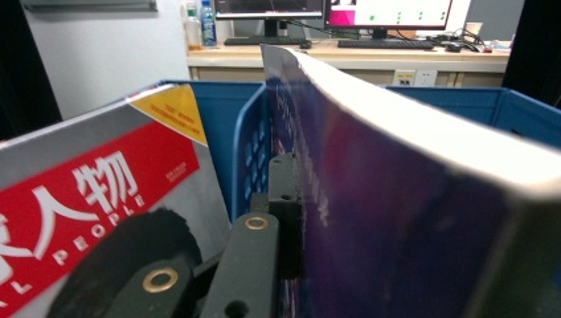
Of the point at 457,40 and the blue ribbed divider @ 253,159, the shallower in depth is the blue ribbed divider @ 253,159.
The image puts the point at 392,41 at a depth of 5 ft.
As the crow flies, the point at 430,65 to the blue ribbed divider @ 253,159 is 4 ft.
From where the picture was taken, the point at 430,65 is about 4 ft away.
Of the point at 136,171 and the point at 454,81, the lower depth value goes to the point at 136,171.
The direct distance between the point at 457,40 and the point at 136,171 works out to 5 ft.
